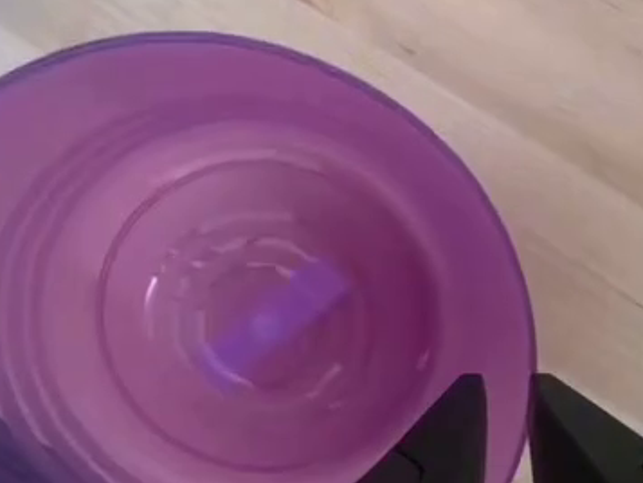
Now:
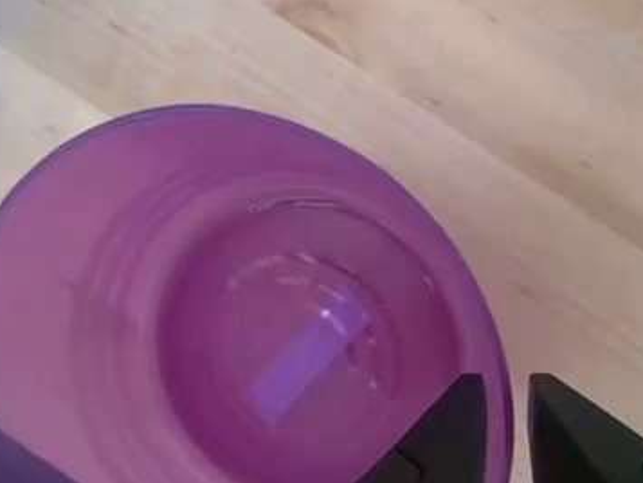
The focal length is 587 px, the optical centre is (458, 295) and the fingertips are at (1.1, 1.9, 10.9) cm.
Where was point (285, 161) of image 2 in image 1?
[261, 102]
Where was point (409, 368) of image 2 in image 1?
[382, 320]
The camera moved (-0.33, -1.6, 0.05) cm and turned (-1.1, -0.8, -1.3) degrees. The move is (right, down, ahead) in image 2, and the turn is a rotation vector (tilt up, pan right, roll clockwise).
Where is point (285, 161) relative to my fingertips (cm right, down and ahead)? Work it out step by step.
Same point in image 1: (261, 102)
Lens distortion: small
Corrected for the turn = (261, 102) rotated by (1.1, 0.8, 1.3) degrees = (273, 86)
Disparity in y = 86 - 161 = -75 px
Pixels from centre = 86 - 295 = -209 px
Depth = (focal length * move down - pixels from centre * move ahead) / disparity = (587 * (-1.6) - (-209) * 0.05) / (-75) = (-939.2 - (-10.45)) / (-75) = -928.75 / (-75) = 12.4 cm
Right of the camera = (x - centre x) * depth / focal length = (285 - 458) * 12.4 / 587 = -3.7 cm
Down from the camera = (y - centre y) * depth / focal length = (161 - 295) * 12.4 / 587 = -2.8 cm
Offset = (right, down, depth) - fingertips = (-3.7, -2.8, 12.4) - (1.1, 1.9, 10.9) = (-4.8, -4.7, 1.5) cm
Is that point where the fingertips would close? no
